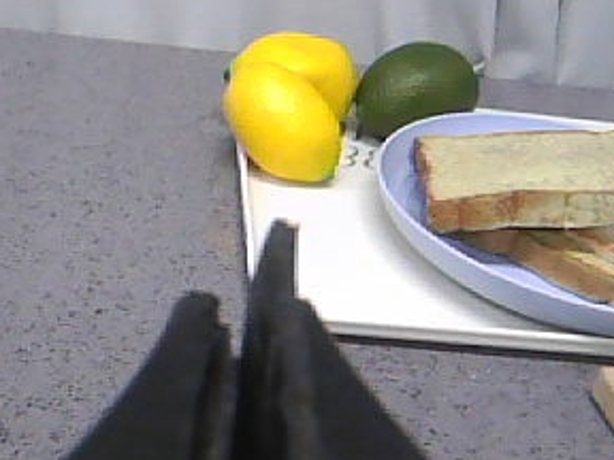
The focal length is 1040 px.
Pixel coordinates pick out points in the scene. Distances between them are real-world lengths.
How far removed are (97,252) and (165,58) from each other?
27.6 cm

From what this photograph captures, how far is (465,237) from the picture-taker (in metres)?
0.576

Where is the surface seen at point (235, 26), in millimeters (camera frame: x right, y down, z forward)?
(-55, -158, 798)

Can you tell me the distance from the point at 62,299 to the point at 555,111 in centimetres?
45.7

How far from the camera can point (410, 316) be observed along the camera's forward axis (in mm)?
529

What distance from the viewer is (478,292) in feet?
1.750

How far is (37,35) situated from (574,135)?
39.6cm

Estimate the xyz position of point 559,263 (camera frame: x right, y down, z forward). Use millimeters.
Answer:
(131, 16, 555)

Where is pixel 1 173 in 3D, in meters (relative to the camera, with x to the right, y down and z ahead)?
(-0.173, -0.032, 0.584)

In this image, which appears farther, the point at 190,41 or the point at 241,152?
the point at 190,41

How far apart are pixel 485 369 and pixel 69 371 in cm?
19.3

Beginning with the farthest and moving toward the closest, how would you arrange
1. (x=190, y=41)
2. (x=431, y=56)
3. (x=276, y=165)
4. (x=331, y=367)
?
1. (x=190, y=41)
2. (x=431, y=56)
3. (x=276, y=165)
4. (x=331, y=367)

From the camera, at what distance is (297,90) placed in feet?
2.004

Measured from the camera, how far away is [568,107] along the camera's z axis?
2.683 ft

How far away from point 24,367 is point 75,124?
239 mm

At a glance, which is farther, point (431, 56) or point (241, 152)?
point (431, 56)

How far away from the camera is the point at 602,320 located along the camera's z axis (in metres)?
0.507

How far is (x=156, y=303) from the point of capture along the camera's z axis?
0.504m

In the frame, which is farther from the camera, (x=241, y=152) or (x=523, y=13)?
(x=523, y=13)

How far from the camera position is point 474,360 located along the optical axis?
0.511m

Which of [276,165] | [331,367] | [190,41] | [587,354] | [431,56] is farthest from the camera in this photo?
[190,41]

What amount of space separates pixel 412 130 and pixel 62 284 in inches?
9.80

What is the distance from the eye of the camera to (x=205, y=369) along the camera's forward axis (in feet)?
0.323
